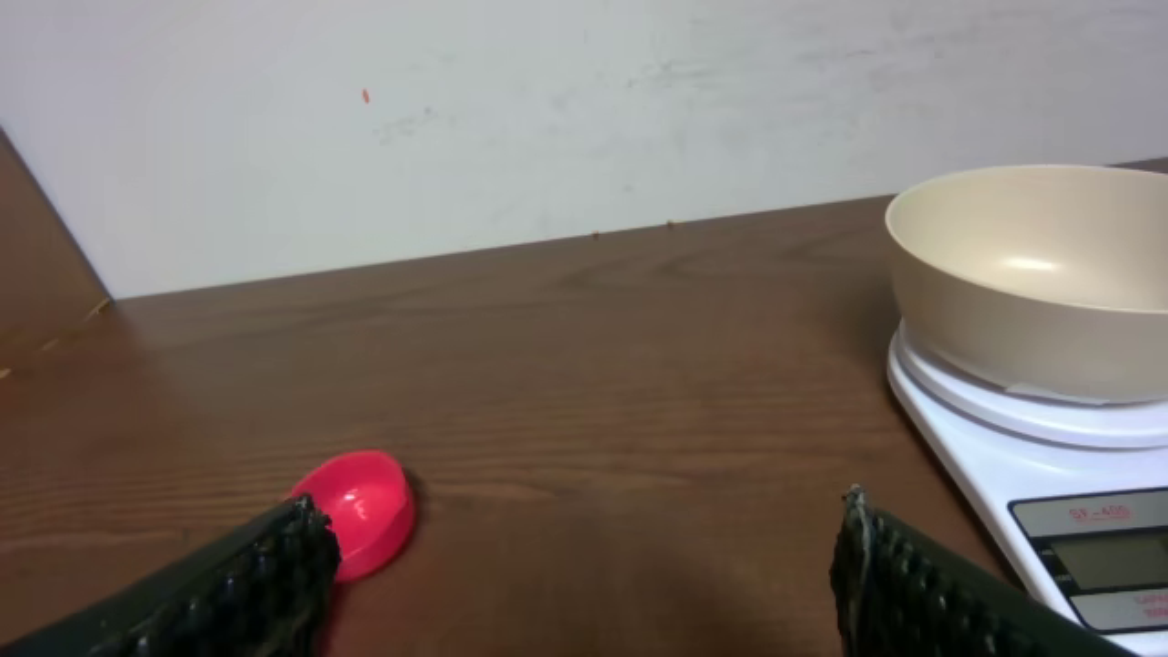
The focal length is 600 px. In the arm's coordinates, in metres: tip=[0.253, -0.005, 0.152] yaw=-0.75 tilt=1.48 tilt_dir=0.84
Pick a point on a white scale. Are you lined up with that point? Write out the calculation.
White scale: at (1055, 466)
Where the gripper would land if lowered straight down: below the picture
Gap right in the picture ≈ 0.191 m
Gap up in the picture ≈ 0.130 m
Picture right, in the arm's axes = (cos(yaw), sin(yaw)) = (cos(-0.75), sin(-0.75)) = (0.732, -0.682)
Picture up, in the arm's axes = (-sin(yaw), cos(yaw)) = (0.682, 0.732)
Move = gap right · picture right + gap up · picture up = 0.191 · (0.732, -0.682) + 0.130 · (0.682, 0.732) = (0.228, -0.035) m
Goal = tip + move = (0.253, -0.005) + (0.228, -0.035) = (0.481, -0.040) m
Length of the move = √(0.228² + (-0.035)²) = 0.231 m
Lined up (within 0.02 m)? 0.231 ≥ 0.02, so no
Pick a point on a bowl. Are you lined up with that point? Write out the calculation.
Bowl: at (1028, 243)
Where the gripper would land if lowered straight down: below the picture
Gap right in the picture ≈ 0.250 m
Gap up in the picture ≈ 0.264 m
Picture right, in the arm's axes = (cos(yaw), sin(yaw)) = (cos(-0.75), sin(-0.75)) = (0.732, -0.682)
Picture up, in the arm's axes = (-sin(yaw), cos(yaw)) = (0.682, 0.732)
Move = gap right · picture right + gap up · picture up = 0.250 · (0.732, -0.682) + 0.264 · (0.682, 0.732) = (0.363, 0.023) m
Goal = tip + move = (0.253, -0.005) + (0.363, 0.023) = (0.616, 0.018) m
Length of the move = √(0.363² + 0.023²) = 0.364 m
Lined up (within 0.02 m)? 0.364 ≥ 0.02, so no
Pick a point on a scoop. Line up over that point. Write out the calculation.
Scoop: at (358, 490)
Where the gripper would land if lowered straight down: below the picture
Gap right in the picture ≈ -0.142 m
Gap up in the picture ≈ 0.155 m
Picture right, in the arm's axes = (cos(yaw), sin(yaw)) = (cos(-0.75), sin(-0.75)) = (0.732, -0.682)
Picture up, in the arm's axes = (-sin(yaw), cos(yaw)) = (0.682, 0.732)
Move = gap right · picture right + gap up · picture up = -0.142 · (0.732, -0.682) + 0.155 · (0.682, 0.732) = (0.002, 0.210) m
Goal = tip + move = (0.253, -0.005) + (0.002, 0.210) = (0.255, 0.205) m
Length of the move = √(0.002² + 0.210²) = 0.210 m
Lined up to begin with (within 0.02 m)? 0.210 ≥ 0.02, so no
